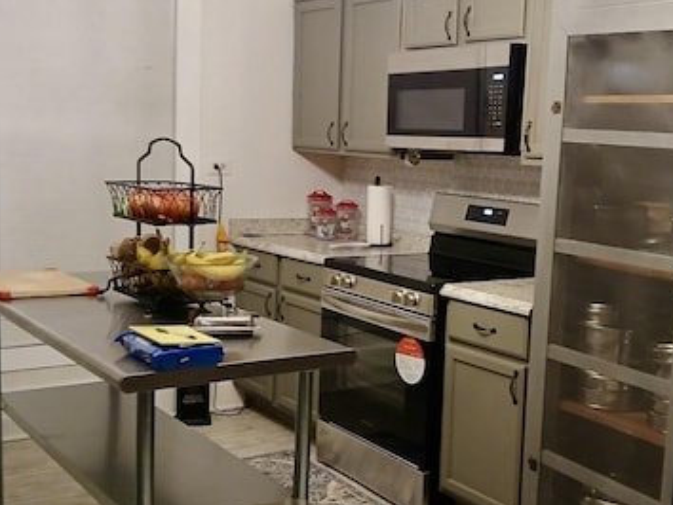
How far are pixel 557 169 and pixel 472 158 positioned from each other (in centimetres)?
151

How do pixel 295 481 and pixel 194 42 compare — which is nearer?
pixel 295 481

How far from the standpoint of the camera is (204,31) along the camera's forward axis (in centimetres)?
498

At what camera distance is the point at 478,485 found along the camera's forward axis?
3.43m

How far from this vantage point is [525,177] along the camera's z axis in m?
4.24

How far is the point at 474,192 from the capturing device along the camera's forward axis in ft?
14.8

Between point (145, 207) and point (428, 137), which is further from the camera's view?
point (428, 137)

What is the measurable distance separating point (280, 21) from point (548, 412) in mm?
2949

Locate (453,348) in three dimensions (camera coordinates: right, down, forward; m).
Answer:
(0.43, 0.36, 3.51)

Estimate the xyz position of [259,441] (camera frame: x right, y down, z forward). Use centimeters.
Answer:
(-37, 92, 465)

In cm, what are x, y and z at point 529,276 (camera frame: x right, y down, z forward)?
(78, 10, 380)

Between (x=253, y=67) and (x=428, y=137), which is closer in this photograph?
(x=428, y=137)

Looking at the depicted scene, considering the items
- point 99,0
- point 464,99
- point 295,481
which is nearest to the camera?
point 295,481

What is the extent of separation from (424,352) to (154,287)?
3.99 feet

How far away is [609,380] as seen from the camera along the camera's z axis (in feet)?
9.70

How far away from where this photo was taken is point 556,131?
119 inches

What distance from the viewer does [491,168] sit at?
442 centimetres

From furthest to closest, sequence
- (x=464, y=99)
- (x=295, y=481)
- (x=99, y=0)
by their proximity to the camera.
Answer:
1. (x=99, y=0)
2. (x=464, y=99)
3. (x=295, y=481)

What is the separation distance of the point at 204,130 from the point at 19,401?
2035mm

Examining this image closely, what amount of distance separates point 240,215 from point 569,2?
2.64 meters

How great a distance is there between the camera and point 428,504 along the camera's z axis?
3646 mm

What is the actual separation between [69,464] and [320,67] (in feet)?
9.33

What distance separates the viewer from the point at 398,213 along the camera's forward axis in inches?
198
